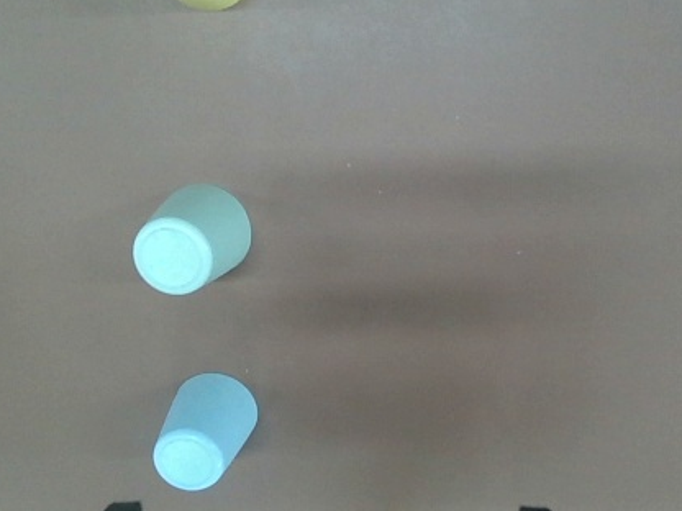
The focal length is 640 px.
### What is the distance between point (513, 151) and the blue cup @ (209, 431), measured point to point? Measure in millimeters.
about 323 mm

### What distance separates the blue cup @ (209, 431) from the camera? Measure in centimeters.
about 49.7 cm

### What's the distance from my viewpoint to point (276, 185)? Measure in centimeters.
about 51.4 cm

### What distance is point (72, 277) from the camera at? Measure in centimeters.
about 55.1 cm

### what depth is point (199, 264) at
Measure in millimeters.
about 445 mm

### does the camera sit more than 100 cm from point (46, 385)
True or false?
false

